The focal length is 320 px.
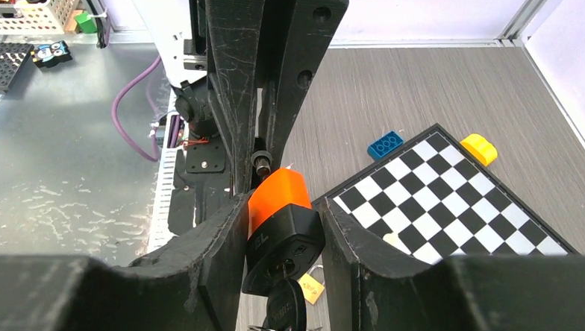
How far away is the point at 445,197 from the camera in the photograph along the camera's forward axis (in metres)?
0.557

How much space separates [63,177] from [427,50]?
81.8 centimetres

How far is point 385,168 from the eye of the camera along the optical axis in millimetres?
580

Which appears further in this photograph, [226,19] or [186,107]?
[186,107]

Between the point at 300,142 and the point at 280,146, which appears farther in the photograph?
the point at 300,142

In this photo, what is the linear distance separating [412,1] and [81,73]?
77.0 centimetres

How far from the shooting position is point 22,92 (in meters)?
0.648

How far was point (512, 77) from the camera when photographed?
742 mm

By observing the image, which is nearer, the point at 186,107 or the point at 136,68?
the point at 186,107

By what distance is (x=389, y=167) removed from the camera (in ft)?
1.912

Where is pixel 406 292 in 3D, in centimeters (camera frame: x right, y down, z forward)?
(1.7, 1.8, 4.7)

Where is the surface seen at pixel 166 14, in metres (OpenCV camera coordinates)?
(-0.170, -0.203, 0.429)

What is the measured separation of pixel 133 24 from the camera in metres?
0.755

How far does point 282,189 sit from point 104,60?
740 millimetres

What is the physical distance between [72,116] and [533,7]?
3.493 feet

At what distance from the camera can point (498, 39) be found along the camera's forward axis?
33.32 inches

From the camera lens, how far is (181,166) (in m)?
0.581

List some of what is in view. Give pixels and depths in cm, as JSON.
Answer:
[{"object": "lock", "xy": [274, 209], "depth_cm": 13.4}, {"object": "key", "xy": [286, 312], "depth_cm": 11.6}]
